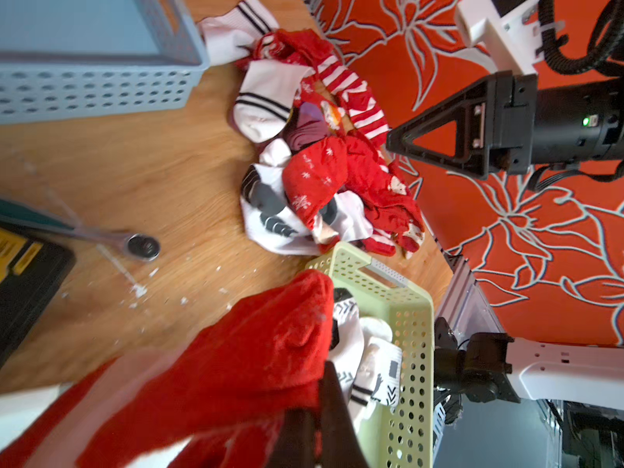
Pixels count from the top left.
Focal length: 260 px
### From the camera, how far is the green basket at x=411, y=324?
Approx. 42.7 cm

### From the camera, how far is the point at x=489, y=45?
Approx. 22.2 cm

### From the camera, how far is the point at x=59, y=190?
Approx. 25.8 cm

